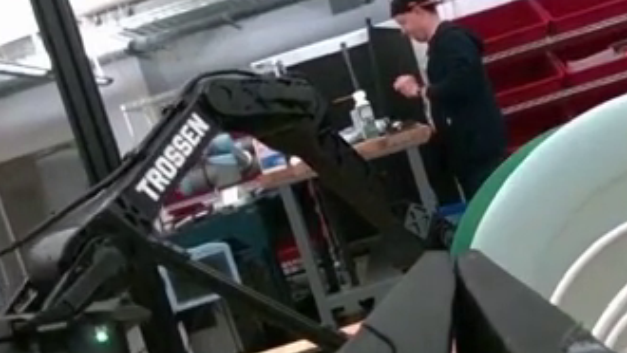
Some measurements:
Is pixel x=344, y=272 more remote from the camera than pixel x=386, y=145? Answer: Yes
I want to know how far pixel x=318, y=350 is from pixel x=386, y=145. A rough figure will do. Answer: 155 centimetres
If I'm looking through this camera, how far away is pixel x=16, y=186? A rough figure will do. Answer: 496 centimetres
